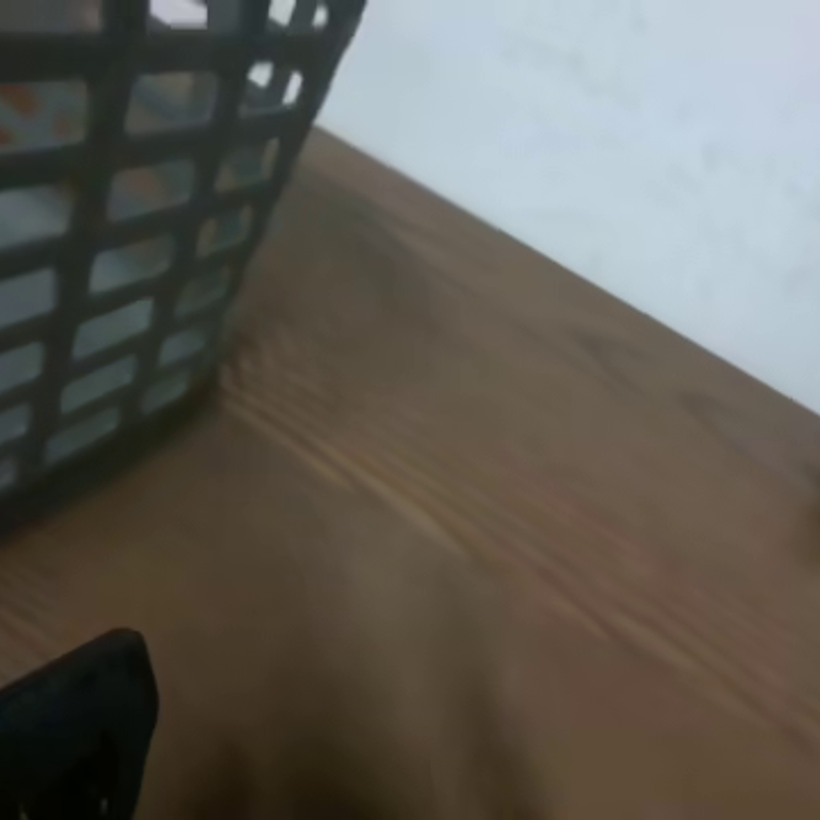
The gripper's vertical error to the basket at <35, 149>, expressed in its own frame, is 5.6 centimeters up.
